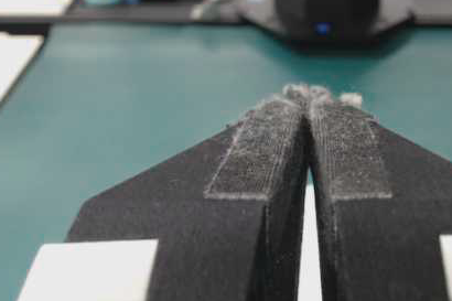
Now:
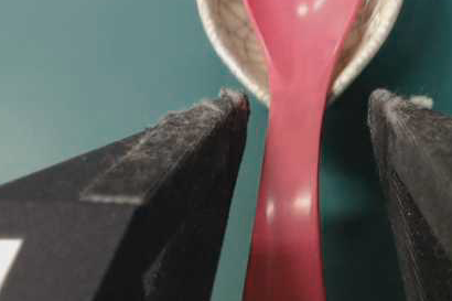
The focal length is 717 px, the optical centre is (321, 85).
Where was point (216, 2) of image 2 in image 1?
out of view
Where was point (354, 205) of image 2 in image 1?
out of view
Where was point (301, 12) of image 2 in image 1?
out of view
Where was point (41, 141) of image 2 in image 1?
out of view
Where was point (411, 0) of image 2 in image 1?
out of view
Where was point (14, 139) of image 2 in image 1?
out of view
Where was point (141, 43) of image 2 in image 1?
out of view
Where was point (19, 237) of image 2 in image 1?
on the gripper
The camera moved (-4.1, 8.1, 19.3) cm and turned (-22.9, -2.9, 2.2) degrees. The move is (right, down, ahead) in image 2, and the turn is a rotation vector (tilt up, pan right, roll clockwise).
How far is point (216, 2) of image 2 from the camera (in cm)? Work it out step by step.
Match in image 1: out of view, so can't triangulate
Depth ≈ 20.4 cm
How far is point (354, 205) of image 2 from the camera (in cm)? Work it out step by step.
Match in image 1: out of view, so can't triangulate
Depth ≈ 19.3 cm
